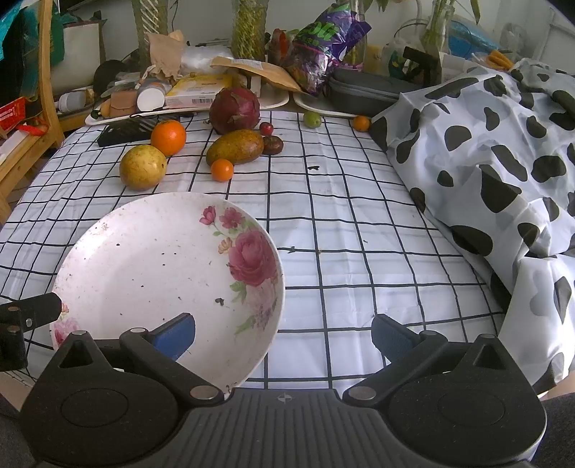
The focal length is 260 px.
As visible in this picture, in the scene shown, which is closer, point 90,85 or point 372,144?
point 372,144

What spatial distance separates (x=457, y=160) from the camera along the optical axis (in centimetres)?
30.2

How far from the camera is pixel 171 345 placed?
0.10 metres

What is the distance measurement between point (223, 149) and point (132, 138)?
0.19 meters

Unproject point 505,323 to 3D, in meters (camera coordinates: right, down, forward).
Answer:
(0.206, 0.067, 0.181)

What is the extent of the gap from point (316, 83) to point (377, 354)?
1.497ft

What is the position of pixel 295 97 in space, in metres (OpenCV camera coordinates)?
(0.022, -0.288, 0.446)

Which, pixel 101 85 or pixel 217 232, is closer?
pixel 217 232

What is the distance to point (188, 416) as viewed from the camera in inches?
1.83

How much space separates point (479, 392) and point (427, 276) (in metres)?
0.22

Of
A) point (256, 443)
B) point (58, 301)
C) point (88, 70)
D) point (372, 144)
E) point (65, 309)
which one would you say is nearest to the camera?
point (256, 443)

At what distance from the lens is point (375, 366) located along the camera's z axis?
0.19 m

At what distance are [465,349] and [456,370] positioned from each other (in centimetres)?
2.2

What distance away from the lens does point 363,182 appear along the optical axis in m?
0.32

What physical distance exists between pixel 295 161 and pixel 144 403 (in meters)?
0.33

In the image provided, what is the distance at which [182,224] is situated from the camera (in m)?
0.25

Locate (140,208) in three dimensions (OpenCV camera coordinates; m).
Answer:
(-0.140, -0.041, 0.235)

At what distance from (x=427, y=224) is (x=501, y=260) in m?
0.10

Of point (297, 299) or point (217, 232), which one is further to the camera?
point (217, 232)

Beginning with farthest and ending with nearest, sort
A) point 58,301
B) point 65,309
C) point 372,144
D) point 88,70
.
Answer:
point 88,70, point 372,144, point 65,309, point 58,301

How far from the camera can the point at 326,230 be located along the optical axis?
0.877 feet

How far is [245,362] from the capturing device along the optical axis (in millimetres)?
164

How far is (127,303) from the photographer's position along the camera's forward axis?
19.7cm
